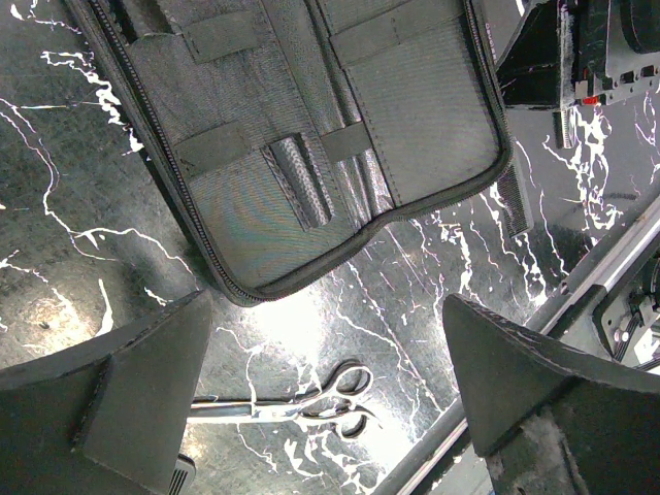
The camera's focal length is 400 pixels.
From the jaws, how far left or right is the black case near (x=301, y=124) in cm? Use a full sentence.
Lining my fingers up with the black case near (x=301, y=124) takes a sideways move of 1.6 cm left.
How much reach is still needed along the approach axis to get level with the black case near (x=301, y=124) in cm? Use a full sentence.
Ignoring sideways offset, the black case near (x=301, y=124) is ahead of the fingertips along the gripper's axis by 12.6 cm.
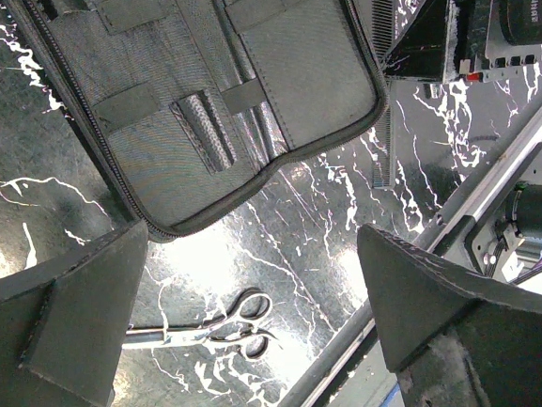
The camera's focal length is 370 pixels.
From the jaws, how far left or right is the black case near (x=203, y=72) in cm? Use a full sentence.
Lining my fingers up with the black case near (x=203, y=72) takes a sideways move of 3.4 cm left.
How much reach is still needed along the approach axis to get level with the black case near (x=203, y=72) in cm? Use a full sentence.
Ignoring sideways offset, the black case near (x=203, y=72) is ahead of the fingertips along the gripper's axis by 13.3 cm.
